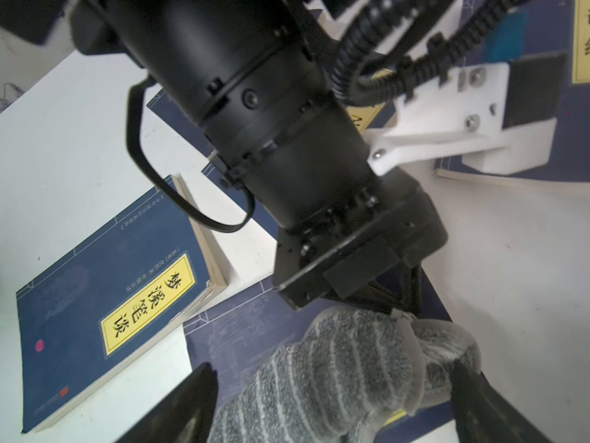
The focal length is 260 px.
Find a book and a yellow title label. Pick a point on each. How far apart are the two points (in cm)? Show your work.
Book: at (126, 286), depth ≈ 23.7 cm
Yellow title label: at (162, 291), depth ≈ 22.5 cm
Offset across the image ≈ 4.1 cm
Depth offset = 23.7 - 22.5 = 1.2 cm
Straight-line distance = √(offset across the image² + depth offset²) = √(4.1² + 1.2²) = 4.3 cm
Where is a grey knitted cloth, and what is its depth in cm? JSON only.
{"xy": [367, 365], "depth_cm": 11.5}
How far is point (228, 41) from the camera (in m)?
0.094
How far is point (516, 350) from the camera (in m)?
0.169
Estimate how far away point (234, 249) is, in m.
0.235
